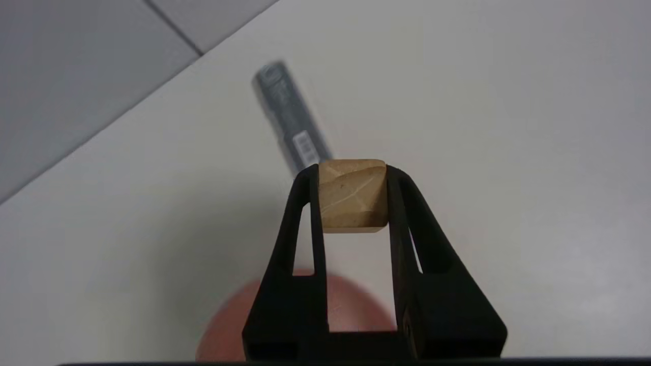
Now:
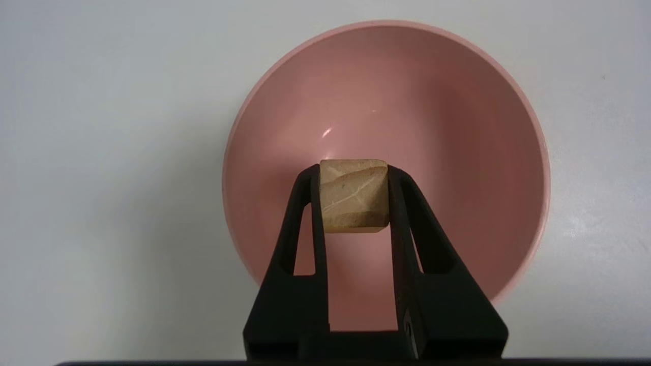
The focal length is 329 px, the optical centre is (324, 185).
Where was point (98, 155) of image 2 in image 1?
[94, 337]
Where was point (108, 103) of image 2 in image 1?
[102, 291]
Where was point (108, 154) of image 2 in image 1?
[102, 336]
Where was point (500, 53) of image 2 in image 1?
hidden
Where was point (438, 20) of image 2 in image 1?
hidden
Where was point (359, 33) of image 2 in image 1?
hidden
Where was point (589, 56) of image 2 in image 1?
[466, 237]
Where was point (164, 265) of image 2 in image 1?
out of view
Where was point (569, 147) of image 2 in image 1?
hidden
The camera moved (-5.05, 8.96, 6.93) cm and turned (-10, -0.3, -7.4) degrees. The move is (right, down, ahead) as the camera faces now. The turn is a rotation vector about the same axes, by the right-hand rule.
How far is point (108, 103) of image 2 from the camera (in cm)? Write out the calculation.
Match in image 1: (102, 291)
Lens distortion: small
With the camera's turn undone = (102, 291) rotated by (10, 0.3, 7.4) degrees = (104, 202)
Disparity in y = 202 - 103 = 99 px
Pixels from centre = 202 - 185 = 17 px
Depth = (focal length · move down - pixels from centre · move ahead) / disparity = (329 · 8.96 - 17 · 6.93) / 99 = (2947.84 - 117.81) / 99 = 2830.03 / 99 = 28.6 cm
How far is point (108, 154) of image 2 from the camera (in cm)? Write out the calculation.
Match in image 1: (102, 336)
Lens distortion: small
With the camera's turn undone = (102, 336) rotated by (10, 0.3, 7.4) degrees = (103, 244)
Disparity in y = 244 - 154 = 90 px
Pixels from centre = 244 - 185 = 59 px
Depth = (focal length · move down - pixels from centre · move ahead) / disparity = (329 · 8.96 - 59 · 6.93) / 90 = (2947.84 - 408.87) / 90 = 2538.97 / 90 = 28.2 cm
